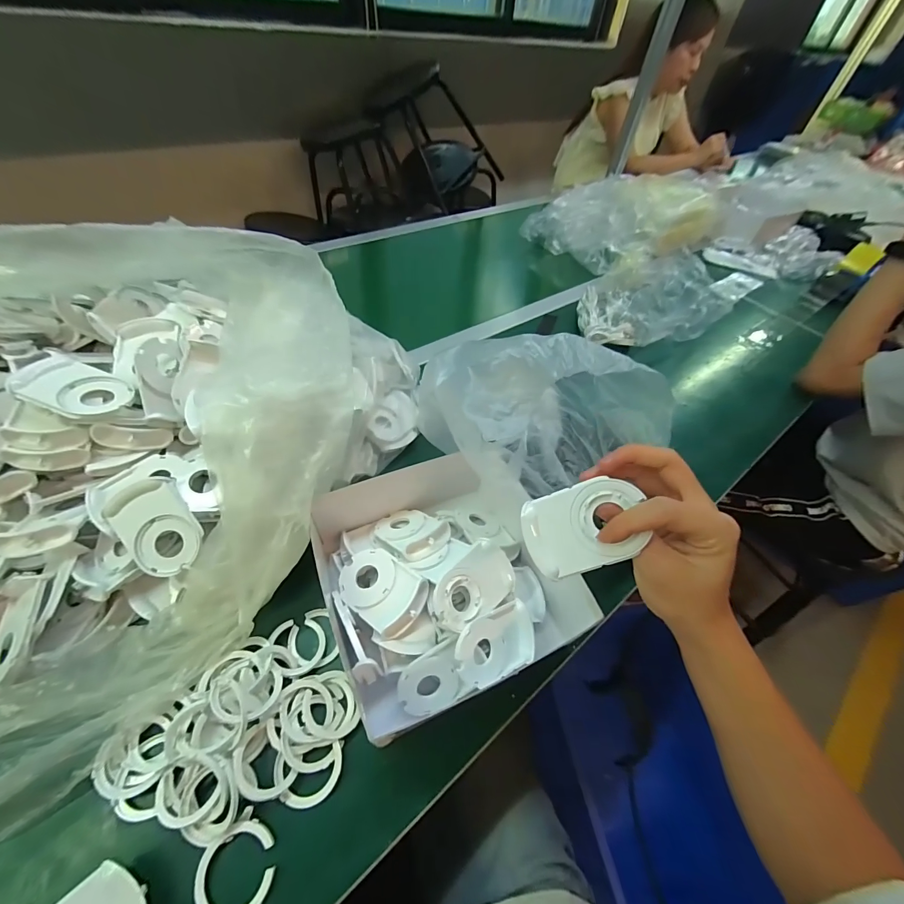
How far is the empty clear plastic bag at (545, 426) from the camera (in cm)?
40.1
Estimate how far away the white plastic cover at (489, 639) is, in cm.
33.6
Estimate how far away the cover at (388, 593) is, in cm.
34.5
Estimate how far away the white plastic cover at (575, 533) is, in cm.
26.4
